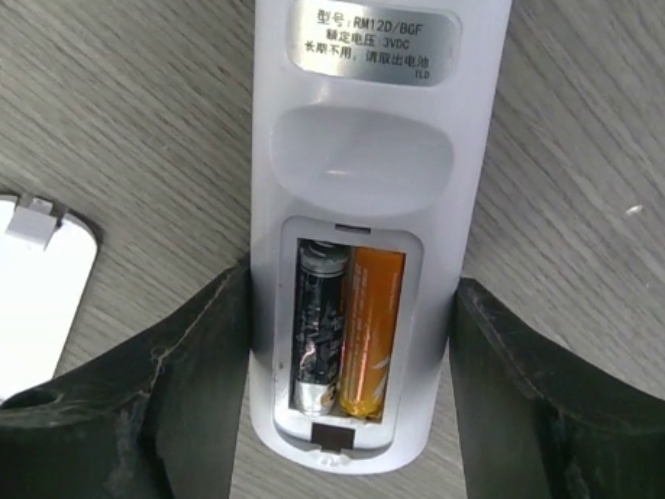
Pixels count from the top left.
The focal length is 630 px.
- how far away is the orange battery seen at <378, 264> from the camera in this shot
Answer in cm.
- 12.3 cm.
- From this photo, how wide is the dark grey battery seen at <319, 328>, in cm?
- 1.1 cm.
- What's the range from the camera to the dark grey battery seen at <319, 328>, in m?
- 0.130 m.
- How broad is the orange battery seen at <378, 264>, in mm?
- 10 mm.
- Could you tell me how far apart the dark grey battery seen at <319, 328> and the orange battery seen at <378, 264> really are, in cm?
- 1.9 cm.
